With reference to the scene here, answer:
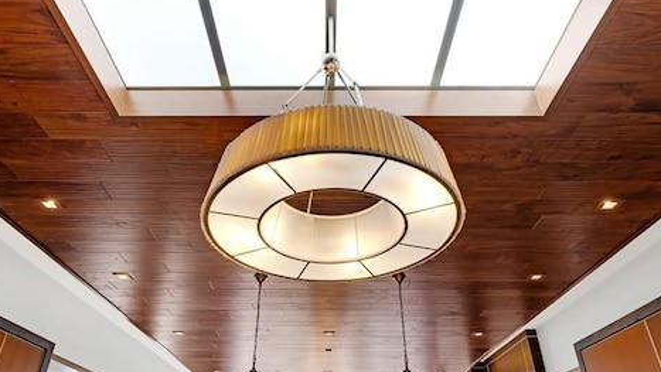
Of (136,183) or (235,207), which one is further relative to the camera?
(136,183)

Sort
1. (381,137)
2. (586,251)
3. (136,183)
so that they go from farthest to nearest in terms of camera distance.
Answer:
(586,251), (136,183), (381,137)

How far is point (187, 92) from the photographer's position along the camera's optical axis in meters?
2.06

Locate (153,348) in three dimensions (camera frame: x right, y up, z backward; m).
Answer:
(-2.08, -1.91, -5.77)

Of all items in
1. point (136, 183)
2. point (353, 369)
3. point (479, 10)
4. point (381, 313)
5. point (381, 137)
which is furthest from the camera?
point (353, 369)

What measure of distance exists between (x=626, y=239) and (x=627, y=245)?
179 mm

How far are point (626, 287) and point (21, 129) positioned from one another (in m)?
3.84

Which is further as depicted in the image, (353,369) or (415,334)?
(353,369)

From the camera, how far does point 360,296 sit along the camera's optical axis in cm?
369

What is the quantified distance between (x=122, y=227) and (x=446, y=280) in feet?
7.09

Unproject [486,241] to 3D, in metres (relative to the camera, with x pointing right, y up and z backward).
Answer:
(0.94, -0.33, -2.95)

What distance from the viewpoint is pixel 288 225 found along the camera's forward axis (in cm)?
172

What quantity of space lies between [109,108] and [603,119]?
2009 mm

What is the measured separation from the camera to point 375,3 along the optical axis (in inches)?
73.4

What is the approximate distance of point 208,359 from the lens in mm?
5716

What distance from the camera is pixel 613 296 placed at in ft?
12.0

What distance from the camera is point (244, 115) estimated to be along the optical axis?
6.55 feet

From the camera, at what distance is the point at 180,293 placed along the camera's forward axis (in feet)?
12.1

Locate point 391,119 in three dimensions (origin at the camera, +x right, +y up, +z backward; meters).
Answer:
(0.16, 0.18, -1.31)

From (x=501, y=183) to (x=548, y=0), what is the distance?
904 mm

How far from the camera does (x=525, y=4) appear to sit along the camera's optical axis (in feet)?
6.01

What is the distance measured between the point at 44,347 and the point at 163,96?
2.53 metres

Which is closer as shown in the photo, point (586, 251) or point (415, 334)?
point (586, 251)
